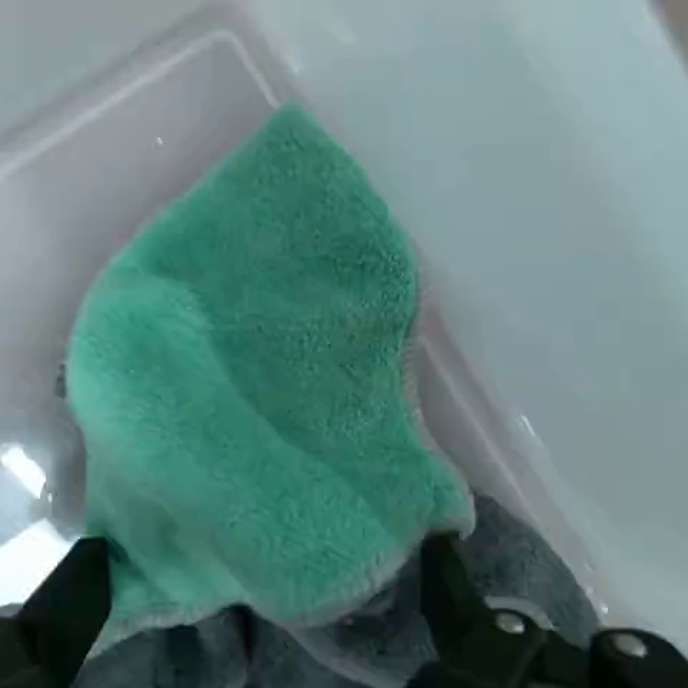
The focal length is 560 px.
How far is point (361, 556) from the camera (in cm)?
12.3
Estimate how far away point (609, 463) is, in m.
0.178
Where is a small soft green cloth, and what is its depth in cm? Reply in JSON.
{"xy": [264, 476], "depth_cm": 12.3}
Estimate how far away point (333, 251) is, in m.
0.135
